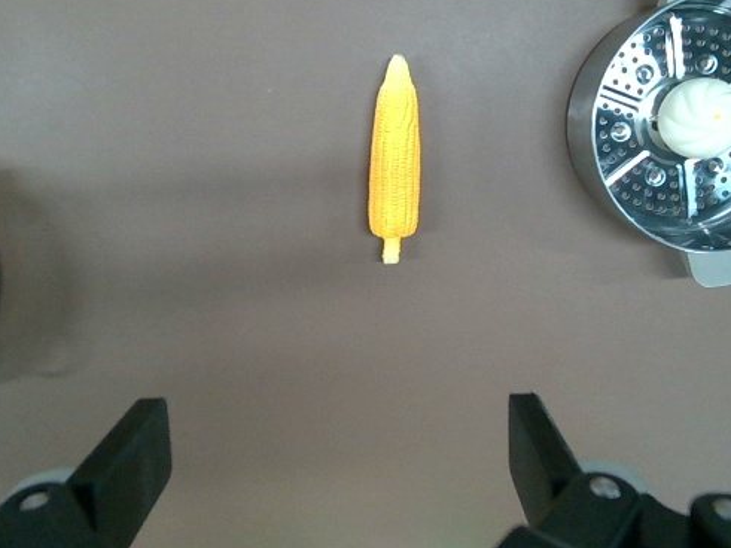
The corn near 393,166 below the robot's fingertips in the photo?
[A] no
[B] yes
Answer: [A] no
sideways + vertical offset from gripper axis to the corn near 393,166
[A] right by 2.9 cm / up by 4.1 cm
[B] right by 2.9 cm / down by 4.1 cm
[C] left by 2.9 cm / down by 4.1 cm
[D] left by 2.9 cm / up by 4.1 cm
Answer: [A] right by 2.9 cm / up by 4.1 cm
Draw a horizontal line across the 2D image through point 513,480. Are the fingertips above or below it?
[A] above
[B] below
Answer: [A] above
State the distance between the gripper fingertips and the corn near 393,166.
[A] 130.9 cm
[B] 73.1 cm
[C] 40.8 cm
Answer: [C] 40.8 cm
